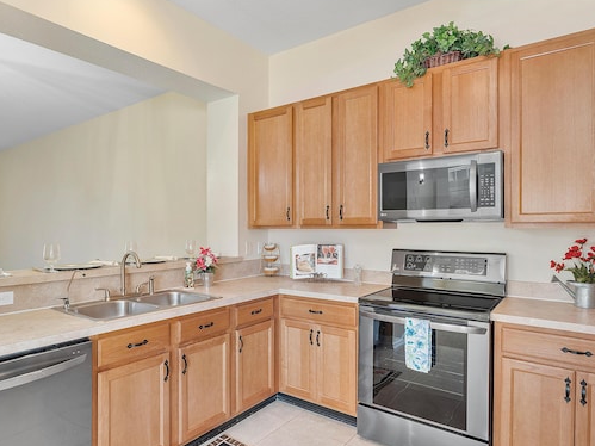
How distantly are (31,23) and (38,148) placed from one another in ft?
16.7

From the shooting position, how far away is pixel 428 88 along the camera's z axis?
8.23 feet

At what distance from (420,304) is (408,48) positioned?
1.94 meters

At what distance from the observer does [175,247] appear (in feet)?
13.3

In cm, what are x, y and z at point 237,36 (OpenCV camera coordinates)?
(-52, -162, 324)

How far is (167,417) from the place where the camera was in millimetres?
2105

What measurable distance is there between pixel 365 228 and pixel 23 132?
5.92 metres

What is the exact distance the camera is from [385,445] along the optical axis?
7.89 feet

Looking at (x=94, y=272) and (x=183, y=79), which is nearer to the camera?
(x=94, y=272)

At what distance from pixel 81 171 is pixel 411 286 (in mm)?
4759

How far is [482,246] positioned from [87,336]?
8.17 ft

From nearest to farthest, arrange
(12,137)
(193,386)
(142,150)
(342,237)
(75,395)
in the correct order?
1. (75,395)
2. (193,386)
3. (342,237)
4. (142,150)
5. (12,137)

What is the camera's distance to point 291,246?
3.53 m

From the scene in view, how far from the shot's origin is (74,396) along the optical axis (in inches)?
66.6

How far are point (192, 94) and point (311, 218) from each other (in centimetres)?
151

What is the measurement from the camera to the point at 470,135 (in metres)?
2.37

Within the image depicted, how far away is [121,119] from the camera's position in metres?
4.63

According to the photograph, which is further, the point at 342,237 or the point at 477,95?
the point at 342,237

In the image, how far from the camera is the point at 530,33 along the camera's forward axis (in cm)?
250

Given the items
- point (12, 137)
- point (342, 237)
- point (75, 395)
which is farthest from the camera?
point (12, 137)

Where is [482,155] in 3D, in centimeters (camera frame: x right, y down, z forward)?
(111, -40, 231)

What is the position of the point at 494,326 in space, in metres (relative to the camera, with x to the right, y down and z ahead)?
(1.08, 0.57, 2.11)
